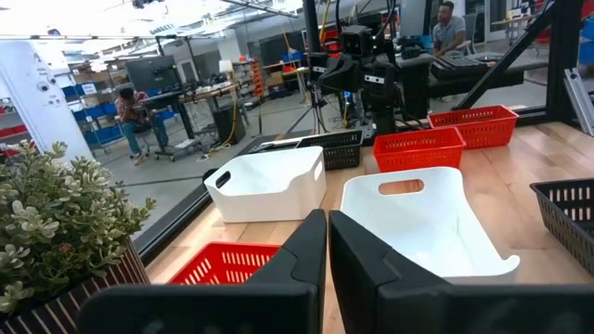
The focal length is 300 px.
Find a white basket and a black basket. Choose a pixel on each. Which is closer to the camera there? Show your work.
White basket: pixel (281, 195), depth ≈ 49.1 cm
Black basket: pixel (566, 196), depth ≈ 34.7 cm
Depths: 34.7 < 49.1
Answer: black basket
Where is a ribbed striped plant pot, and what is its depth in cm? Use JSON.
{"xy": [50, 319], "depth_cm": 22.8}
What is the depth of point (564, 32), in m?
0.58
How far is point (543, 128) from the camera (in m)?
0.60
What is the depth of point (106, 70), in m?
4.43
